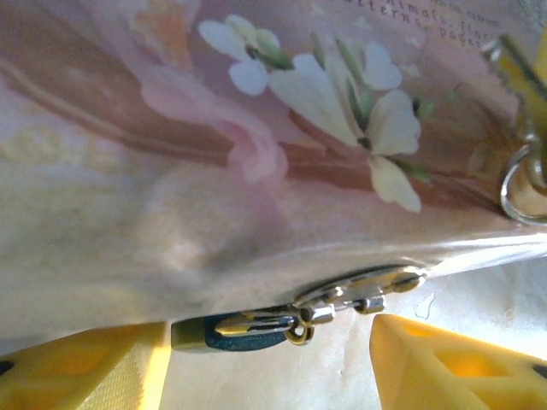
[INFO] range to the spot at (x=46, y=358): 7 centimeters
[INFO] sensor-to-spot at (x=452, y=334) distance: 8 centimeters
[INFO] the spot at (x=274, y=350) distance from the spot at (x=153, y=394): 5 centimeters
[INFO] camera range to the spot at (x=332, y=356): 13 centimeters
